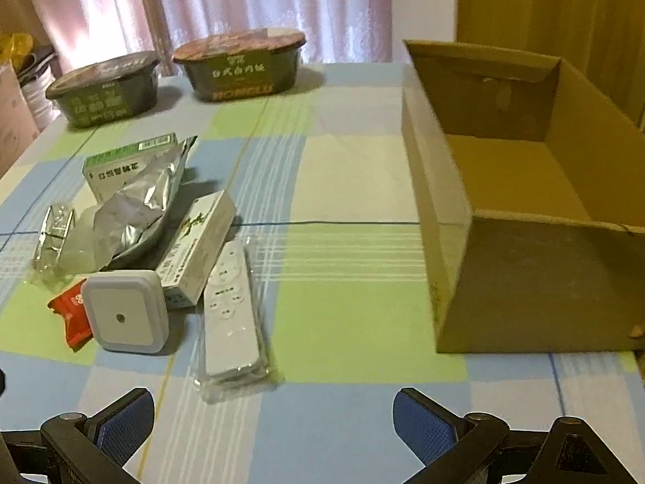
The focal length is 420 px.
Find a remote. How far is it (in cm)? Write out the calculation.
Position in the image: (231, 330)
Endpoints: (204, 313), (252, 306)
Size in pixels = √((252 - 204)² + (313 - 306)²) = 49 px
Real size ≈ 3.9 cm
Depth = focal length · real size / size in pixels = 420 · 3.9 / 49 = 33.4 cm
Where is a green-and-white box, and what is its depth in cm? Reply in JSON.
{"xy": [107, 172], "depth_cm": 44.5}
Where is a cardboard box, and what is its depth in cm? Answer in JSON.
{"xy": [563, 237], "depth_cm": 19.1}
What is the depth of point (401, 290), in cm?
33.7
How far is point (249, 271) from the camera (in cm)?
36.5
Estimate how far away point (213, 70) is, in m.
0.567
